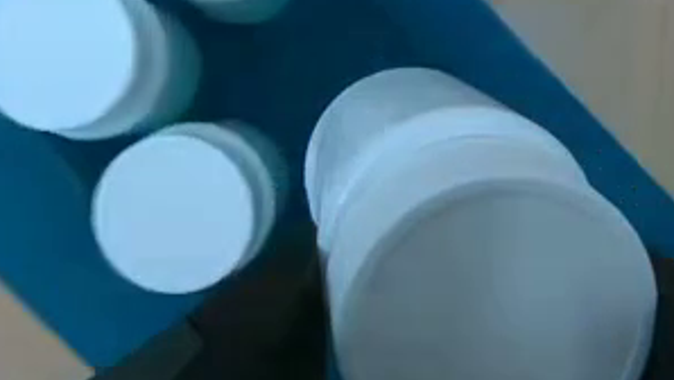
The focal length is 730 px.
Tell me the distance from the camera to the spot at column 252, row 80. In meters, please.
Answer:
0.233
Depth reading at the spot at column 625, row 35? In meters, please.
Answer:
0.233
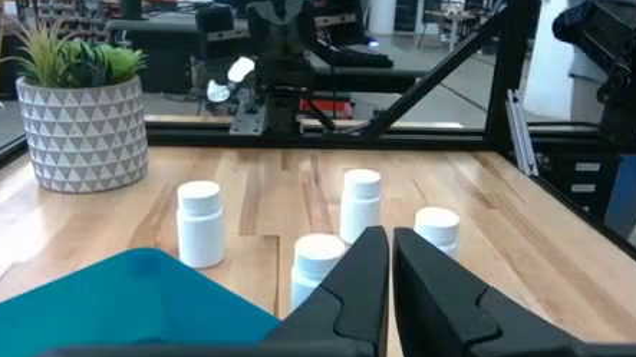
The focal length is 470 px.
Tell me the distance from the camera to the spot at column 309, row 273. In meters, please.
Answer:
0.332
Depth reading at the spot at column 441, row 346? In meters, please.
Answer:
0.068
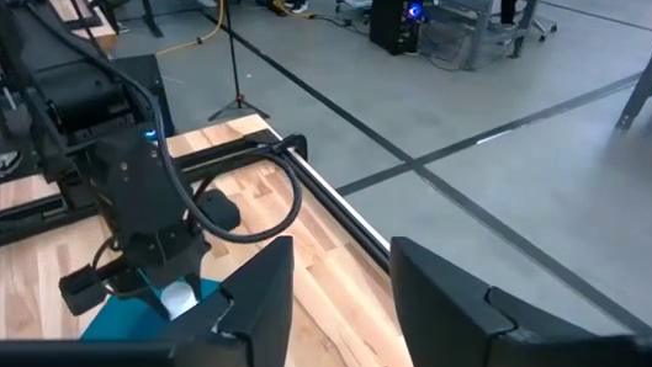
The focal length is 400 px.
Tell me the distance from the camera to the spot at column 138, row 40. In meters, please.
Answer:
3.990
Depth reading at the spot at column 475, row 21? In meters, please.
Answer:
3.471
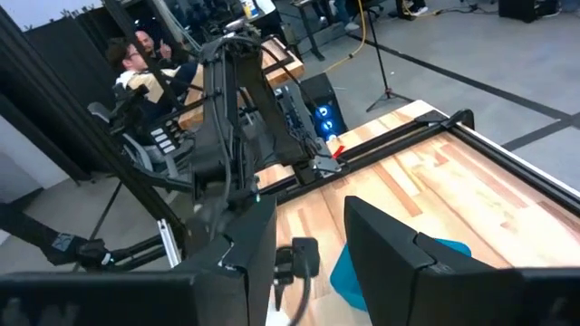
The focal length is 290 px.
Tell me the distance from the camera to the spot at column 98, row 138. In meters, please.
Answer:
0.582
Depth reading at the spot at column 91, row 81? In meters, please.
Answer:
3.349
